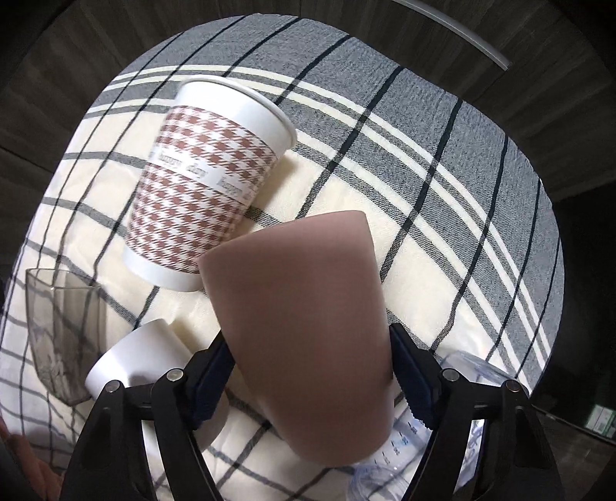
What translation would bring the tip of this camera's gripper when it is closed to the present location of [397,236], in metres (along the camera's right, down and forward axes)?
(0.053, -0.054, 0.012)

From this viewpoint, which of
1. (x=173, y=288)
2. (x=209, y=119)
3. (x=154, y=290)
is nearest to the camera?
(x=209, y=119)

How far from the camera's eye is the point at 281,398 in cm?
7.9

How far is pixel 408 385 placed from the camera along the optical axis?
79mm

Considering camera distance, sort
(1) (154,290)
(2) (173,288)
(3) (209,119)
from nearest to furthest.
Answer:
1. (3) (209,119)
2. (2) (173,288)
3. (1) (154,290)

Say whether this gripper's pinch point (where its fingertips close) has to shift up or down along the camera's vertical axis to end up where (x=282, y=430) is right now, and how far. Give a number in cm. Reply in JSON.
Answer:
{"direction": "down", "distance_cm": 3.7}

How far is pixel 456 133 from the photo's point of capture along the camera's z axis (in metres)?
0.147

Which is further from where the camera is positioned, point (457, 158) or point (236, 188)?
point (457, 158)

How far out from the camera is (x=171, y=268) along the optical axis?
0.092 metres

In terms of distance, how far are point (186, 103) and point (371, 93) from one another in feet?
0.462

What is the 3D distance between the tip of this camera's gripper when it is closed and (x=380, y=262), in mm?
57

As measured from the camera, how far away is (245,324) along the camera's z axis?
0.076 m

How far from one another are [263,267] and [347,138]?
0.120m

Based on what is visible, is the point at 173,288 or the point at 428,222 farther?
the point at 428,222

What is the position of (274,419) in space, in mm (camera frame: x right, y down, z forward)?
(-16, 67, 86)

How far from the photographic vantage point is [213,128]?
0.076m

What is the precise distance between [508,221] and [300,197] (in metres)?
0.172

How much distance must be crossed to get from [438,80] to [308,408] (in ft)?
0.890

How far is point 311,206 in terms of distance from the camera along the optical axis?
0.140 metres

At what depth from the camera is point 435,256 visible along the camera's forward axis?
0.141m

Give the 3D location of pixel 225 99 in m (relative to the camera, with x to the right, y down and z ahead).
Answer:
(-0.034, -0.066, 0.073)

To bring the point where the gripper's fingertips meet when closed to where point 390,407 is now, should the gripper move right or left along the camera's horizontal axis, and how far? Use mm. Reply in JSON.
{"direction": "right", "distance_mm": 36}

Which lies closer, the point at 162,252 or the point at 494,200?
the point at 162,252

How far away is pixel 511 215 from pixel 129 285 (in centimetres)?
30.7

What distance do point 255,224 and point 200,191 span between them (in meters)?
0.054

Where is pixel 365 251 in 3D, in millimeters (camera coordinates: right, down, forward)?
(19, -5, 80)

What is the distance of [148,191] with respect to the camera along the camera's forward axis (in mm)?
83
